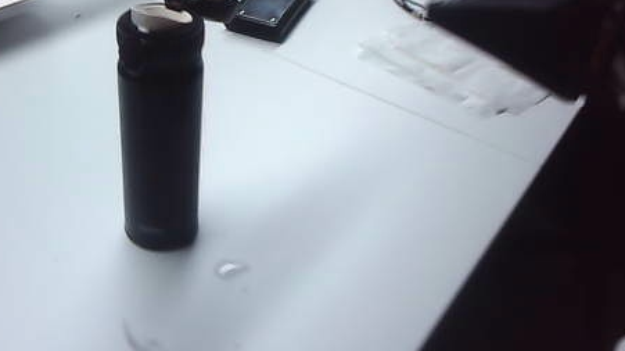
(1) How wide is the thermos, for grasping purposes? Report lengths in mm. Number only.
Solution: 60
(2) What's the camera depth reading for the thermos? Report lengths in mm. Number only.
Solution: 451
(3) Checking: how far is the phone from my camera right now? Report lengths in mm. Number only.
Solution: 879
